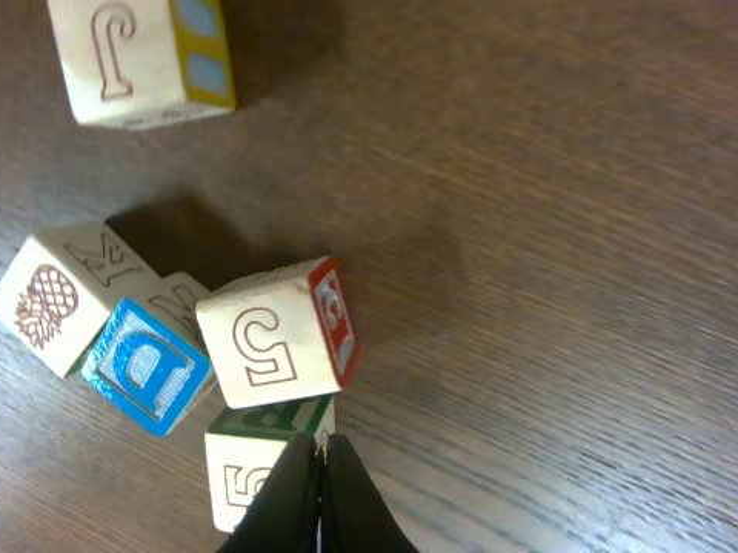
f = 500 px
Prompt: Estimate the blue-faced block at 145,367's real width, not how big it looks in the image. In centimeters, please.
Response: Best guess: 3.0 centimeters.

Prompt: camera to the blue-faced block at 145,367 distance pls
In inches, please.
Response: It's about 5.2 inches away.

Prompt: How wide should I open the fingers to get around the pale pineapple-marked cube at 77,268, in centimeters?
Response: roughly 4.0 centimeters

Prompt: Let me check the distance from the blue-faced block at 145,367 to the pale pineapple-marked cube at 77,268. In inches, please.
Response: Around 1.3 inches.

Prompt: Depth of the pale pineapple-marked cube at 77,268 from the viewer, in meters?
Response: 0.134 meters.

